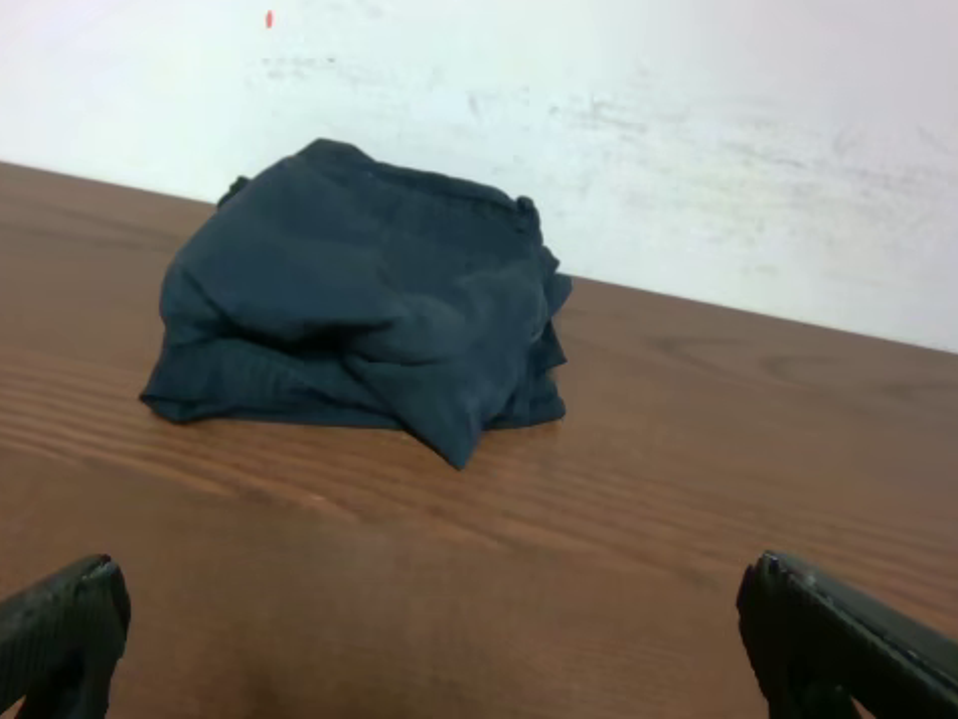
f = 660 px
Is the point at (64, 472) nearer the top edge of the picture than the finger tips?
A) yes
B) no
A
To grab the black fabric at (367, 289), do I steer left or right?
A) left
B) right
A
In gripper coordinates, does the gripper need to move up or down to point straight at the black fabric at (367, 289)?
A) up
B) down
B
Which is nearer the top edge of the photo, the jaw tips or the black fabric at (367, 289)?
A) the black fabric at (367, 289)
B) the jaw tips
A
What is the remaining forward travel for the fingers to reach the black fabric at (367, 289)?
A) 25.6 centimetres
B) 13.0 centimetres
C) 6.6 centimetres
A
